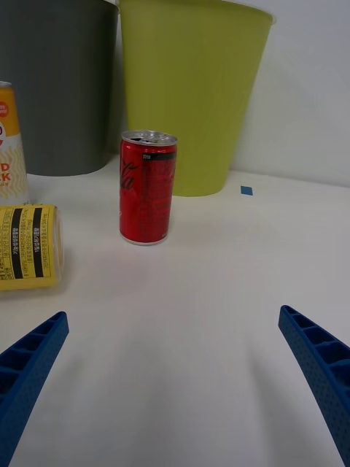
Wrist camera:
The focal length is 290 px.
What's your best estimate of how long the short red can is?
0.114 meters
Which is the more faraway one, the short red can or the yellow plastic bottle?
the short red can
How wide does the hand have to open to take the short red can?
0.051 meters
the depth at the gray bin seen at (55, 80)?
0.363 meters
